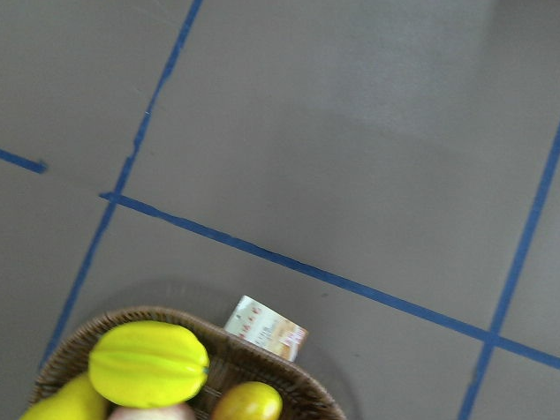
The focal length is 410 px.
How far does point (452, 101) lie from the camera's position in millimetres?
407

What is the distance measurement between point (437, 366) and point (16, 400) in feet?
1.401

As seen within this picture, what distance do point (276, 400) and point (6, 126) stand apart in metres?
0.412

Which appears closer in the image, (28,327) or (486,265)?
(486,265)

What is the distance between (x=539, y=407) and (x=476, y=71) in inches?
12.75

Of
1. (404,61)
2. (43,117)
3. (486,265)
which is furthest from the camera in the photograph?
(43,117)

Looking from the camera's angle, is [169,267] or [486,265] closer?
[486,265]

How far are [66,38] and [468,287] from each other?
1.651ft

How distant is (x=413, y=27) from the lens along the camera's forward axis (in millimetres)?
419

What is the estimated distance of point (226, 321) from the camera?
40.7 cm

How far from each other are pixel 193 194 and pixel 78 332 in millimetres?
168

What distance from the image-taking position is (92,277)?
1.403 feet

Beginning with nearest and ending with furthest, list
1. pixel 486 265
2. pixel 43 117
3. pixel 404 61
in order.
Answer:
pixel 486 265 → pixel 404 61 → pixel 43 117

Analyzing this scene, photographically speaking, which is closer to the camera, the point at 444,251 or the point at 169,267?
the point at 444,251

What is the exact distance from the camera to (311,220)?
16.13 inches

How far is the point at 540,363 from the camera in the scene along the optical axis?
0.374m

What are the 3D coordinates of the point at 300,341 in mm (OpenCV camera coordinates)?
(20, 127, 395)

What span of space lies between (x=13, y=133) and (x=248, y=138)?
10.49 inches

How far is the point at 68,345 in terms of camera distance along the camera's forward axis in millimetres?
378

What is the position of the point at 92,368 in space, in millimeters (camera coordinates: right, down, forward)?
(-162, 137, 353)

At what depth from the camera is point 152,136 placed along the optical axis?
43.7cm

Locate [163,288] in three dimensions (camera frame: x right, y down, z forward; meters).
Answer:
(-0.119, 0.080, 0.418)

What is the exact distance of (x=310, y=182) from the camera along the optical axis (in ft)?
1.358
